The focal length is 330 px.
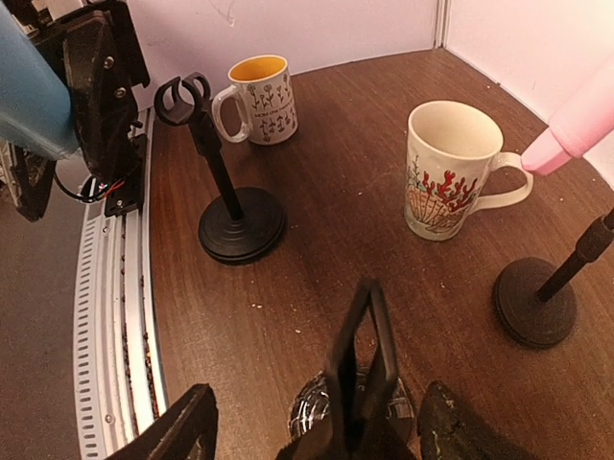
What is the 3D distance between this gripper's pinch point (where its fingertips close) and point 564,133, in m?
0.190

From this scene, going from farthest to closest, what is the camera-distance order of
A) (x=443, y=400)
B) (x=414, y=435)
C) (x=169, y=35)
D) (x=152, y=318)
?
(x=169, y=35), (x=152, y=318), (x=414, y=435), (x=443, y=400)

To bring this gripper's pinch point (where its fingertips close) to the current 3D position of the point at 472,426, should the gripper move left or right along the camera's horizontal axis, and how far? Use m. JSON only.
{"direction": "right", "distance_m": 0.037}

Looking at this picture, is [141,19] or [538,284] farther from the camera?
[141,19]

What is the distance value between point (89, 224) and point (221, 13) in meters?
0.468

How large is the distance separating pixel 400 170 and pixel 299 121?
0.197 m

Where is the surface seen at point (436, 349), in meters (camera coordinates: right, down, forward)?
(0.123, 0.120, 0.292)

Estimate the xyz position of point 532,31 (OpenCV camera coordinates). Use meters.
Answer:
(0.427, -0.381, 0.448)

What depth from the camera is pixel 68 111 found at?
102mm

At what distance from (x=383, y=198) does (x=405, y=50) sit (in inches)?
21.23

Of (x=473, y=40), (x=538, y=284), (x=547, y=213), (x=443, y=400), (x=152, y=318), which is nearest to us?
(x=443, y=400)

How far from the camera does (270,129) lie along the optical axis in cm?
46.8

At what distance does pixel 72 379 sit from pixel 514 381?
1.628 feet

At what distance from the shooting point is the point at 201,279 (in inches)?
14.43

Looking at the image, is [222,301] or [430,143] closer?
[430,143]

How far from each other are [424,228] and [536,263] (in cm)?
14.5

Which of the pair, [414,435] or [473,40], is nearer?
[414,435]

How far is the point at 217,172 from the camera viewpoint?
0.322 meters

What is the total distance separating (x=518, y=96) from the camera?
0.552 m

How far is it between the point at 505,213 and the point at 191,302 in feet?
1.335

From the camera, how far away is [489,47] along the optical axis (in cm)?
57.8

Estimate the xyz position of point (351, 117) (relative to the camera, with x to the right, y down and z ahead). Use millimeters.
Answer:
(66, -186, 525)

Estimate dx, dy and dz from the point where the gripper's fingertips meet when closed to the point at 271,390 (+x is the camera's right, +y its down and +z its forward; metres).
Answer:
(-0.041, 0.102, 0.193)

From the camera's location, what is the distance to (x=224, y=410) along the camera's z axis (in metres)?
0.274

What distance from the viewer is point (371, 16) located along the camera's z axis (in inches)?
24.92

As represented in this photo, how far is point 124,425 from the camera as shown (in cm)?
26.2

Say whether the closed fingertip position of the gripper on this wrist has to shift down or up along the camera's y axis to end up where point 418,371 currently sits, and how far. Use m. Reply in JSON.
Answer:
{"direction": "down", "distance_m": 0.083}
